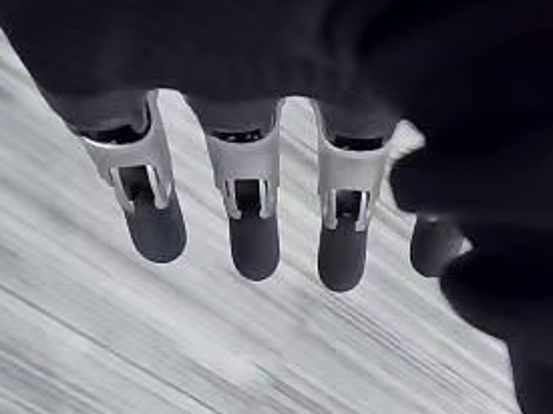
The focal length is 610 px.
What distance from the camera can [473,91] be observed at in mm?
64

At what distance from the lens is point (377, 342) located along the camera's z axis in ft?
2.13

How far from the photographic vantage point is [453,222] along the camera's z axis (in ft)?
0.24

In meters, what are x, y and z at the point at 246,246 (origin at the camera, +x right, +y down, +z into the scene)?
(-0.009, 0.013, 0.189)

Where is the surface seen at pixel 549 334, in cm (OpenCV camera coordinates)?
(3.0, 1.4, 6.3)

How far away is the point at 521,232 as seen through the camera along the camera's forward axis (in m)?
0.07

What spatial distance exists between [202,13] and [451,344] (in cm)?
65.6

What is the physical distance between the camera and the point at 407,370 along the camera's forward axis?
0.65 m

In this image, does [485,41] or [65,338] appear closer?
[485,41]

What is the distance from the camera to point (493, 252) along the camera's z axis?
71 mm

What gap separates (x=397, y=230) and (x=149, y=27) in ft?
2.07

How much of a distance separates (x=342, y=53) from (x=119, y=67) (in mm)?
36

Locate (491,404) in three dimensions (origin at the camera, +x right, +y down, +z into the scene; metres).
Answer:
(0.254, 0.231, 0.671)

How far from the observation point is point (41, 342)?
1.811 feet

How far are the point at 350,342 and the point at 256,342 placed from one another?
106 mm

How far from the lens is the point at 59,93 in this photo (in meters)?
0.11

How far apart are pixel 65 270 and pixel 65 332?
0.06 m

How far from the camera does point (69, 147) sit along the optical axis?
61.0cm

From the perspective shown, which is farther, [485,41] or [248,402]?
[248,402]

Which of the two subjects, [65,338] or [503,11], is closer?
[503,11]
